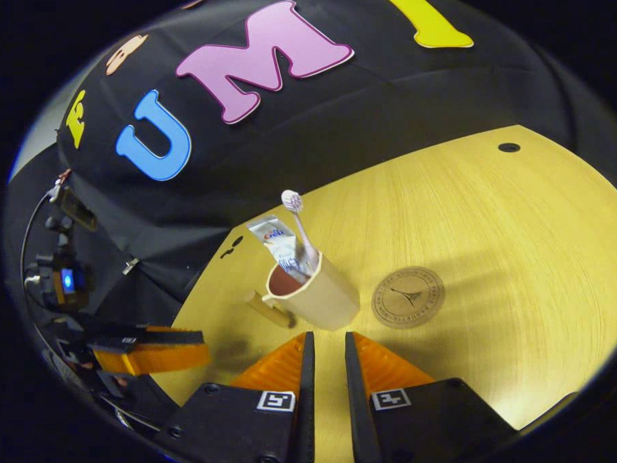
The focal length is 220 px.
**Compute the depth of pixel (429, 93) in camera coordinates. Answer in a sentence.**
The distance from the camera to pixel (429, 93) comes out to 354 mm.

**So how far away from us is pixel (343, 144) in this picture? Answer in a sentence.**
The camera depth at pixel (343, 144) is 526 mm.

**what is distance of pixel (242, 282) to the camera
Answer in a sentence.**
The z-distance from the camera to pixel (242, 282) is 524 mm.

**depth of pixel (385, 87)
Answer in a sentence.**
The estimated depth of pixel (385, 87) from the camera is 373 mm.

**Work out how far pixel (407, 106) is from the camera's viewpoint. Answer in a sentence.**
The z-distance from the camera to pixel (407, 106) is 401 mm.

